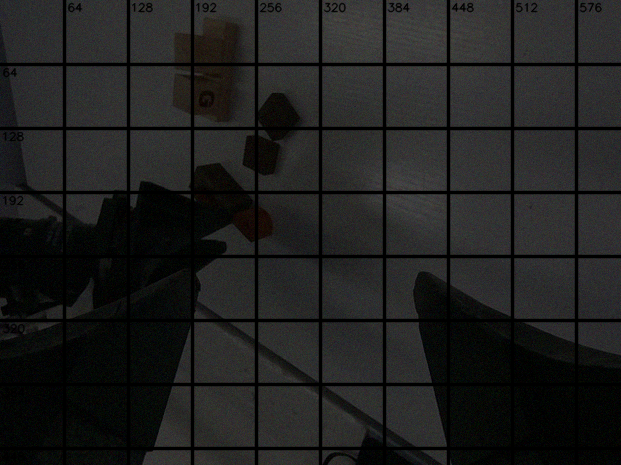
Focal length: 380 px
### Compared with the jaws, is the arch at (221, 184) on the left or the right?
left

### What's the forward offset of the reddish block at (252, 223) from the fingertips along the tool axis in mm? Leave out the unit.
161

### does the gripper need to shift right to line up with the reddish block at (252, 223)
no

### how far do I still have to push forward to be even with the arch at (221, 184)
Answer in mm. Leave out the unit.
198

